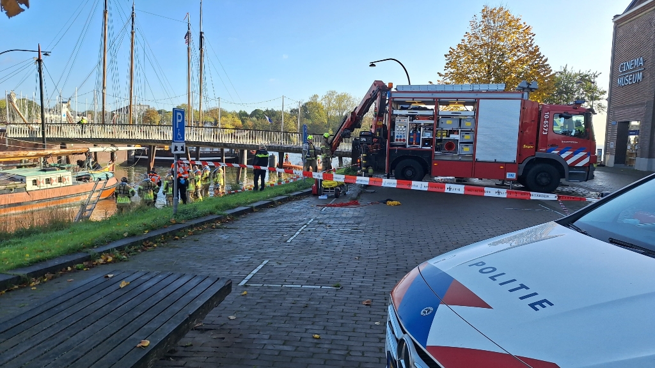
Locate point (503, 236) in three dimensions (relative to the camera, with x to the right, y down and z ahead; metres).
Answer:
(1.23, 0.37, 3.10)

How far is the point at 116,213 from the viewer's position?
14930 millimetres

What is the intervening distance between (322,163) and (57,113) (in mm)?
76294

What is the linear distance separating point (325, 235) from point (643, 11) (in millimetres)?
30974

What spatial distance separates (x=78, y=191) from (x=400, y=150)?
16.4m

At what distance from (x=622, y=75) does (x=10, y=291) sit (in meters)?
35.9

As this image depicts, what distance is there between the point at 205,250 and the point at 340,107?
7238cm

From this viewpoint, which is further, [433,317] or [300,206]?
[300,206]

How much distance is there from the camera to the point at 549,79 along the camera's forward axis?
27.6 m

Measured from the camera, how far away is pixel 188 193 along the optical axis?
64.8 feet

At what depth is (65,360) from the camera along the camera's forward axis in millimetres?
2520

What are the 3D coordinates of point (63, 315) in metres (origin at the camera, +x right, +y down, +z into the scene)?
(-1.86, 0.93, 3.10)

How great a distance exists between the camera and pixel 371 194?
51.2 feet

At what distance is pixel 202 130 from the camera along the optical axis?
134 feet

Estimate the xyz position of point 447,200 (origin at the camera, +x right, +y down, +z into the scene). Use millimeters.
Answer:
(3837, 542, 14125)

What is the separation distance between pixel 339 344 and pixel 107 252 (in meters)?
4.56

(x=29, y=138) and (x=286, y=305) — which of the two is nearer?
(x=286, y=305)

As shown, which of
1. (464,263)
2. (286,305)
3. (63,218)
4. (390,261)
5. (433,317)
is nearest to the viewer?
(433,317)

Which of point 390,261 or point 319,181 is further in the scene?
point 319,181

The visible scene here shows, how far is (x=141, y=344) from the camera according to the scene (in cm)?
271

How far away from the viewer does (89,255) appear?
6508mm

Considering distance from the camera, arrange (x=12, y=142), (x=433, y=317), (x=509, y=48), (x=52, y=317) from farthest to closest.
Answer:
(x=12, y=142) → (x=509, y=48) → (x=52, y=317) → (x=433, y=317)

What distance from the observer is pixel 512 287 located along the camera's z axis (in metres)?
2.07
